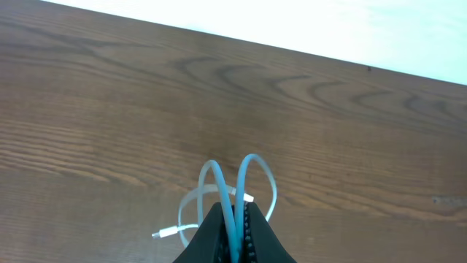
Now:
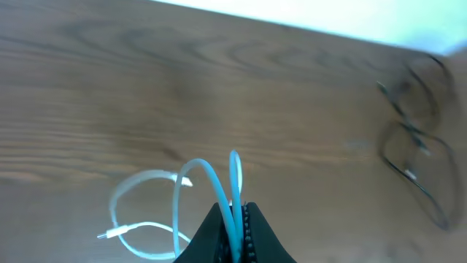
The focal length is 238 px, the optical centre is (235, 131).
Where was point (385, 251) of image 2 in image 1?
out of view
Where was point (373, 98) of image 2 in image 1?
out of view
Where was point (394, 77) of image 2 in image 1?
out of view
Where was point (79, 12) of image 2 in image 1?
[188, 50]
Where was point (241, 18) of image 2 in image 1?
[325, 58]
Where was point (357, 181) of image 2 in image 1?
[450, 248]
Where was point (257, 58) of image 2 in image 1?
[339, 97]
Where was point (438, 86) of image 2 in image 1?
out of view
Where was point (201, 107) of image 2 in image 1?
[278, 139]
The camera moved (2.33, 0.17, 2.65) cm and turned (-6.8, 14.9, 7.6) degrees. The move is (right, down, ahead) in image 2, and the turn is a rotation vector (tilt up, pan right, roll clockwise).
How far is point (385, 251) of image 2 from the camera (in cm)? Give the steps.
In image 1: out of view, so can't triangulate
Estimated depth: about 49.7 cm
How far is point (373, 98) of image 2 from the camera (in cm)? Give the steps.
In image 1: out of view, so can't triangulate
Estimated depth: about 62.3 cm
